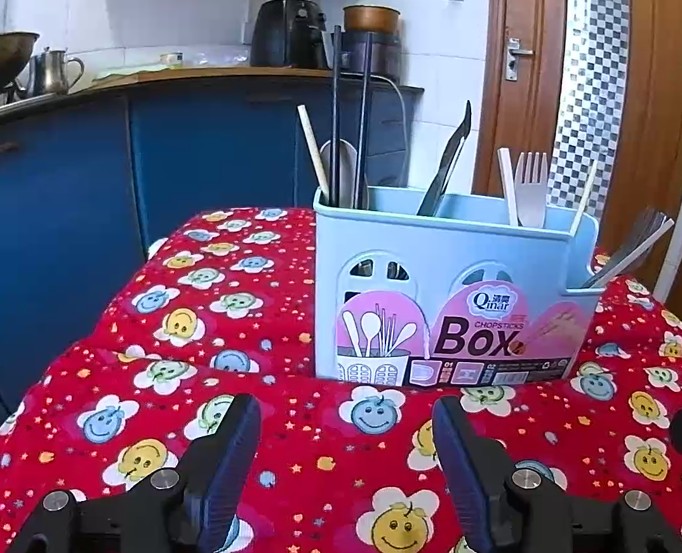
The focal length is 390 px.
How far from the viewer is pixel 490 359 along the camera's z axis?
22.8 centimetres

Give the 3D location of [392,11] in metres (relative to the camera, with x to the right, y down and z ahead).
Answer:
(0.190, -1.038, 1.268)

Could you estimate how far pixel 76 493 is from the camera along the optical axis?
0.469 feet

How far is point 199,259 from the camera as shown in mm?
379

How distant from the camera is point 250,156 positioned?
2.832 feet

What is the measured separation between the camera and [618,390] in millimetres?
219

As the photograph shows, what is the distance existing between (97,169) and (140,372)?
0.496 m

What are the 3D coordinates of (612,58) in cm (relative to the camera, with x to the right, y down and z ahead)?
(99.2, -83.4, 102.9)

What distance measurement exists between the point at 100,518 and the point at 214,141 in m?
0.804

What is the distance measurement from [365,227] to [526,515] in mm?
156

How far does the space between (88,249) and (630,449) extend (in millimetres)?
759

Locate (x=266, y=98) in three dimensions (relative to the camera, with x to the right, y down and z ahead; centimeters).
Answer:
(-17.5, -41.7, 84.1)

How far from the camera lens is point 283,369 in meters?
0.267

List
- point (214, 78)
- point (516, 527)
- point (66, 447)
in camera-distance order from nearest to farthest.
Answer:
point (516, 527), point (66, 447), point (214, 78)

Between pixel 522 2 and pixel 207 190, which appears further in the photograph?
pixel 522 2

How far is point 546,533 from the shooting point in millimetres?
54

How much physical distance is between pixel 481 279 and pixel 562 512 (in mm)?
157

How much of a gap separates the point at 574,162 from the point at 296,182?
3.470 feet

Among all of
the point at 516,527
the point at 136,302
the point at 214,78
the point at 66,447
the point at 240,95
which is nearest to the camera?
the point at 516,527

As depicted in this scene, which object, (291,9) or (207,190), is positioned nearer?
(207,190)

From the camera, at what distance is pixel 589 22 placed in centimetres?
101.7

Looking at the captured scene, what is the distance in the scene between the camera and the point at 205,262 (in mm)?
372

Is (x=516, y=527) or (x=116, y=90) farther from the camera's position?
(x=116, y=90)
